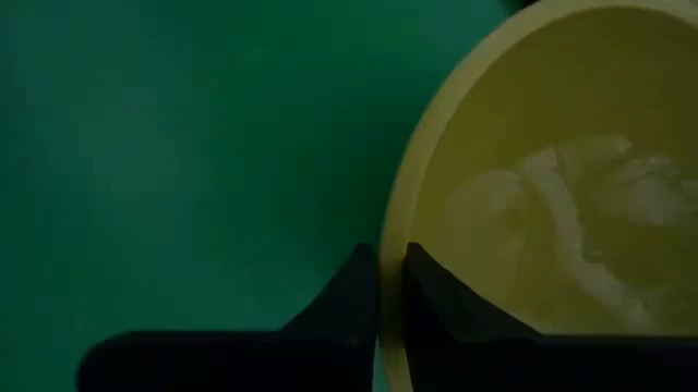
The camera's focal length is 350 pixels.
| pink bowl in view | NO |
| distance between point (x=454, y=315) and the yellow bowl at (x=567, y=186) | 10.1 centimetres |
